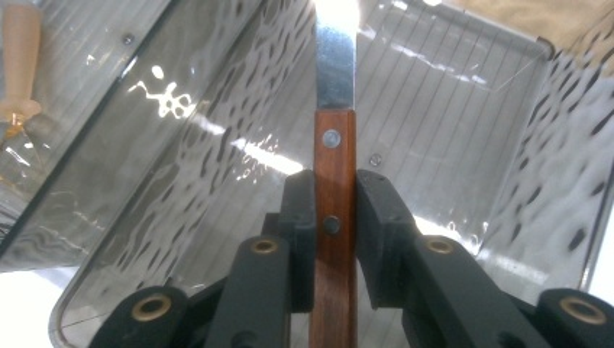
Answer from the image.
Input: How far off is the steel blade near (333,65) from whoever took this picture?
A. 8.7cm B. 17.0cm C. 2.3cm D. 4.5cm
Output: A. 8.7cm
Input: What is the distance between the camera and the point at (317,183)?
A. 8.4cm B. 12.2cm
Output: A. 8.4cm
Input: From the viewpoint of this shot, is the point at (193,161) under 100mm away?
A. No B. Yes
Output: A. No
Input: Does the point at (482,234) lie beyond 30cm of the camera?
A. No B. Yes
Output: A. No
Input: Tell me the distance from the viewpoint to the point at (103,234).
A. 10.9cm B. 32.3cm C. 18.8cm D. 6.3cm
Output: A. 10.9cm
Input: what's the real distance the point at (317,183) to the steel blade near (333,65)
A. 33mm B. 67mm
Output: A. 33mm
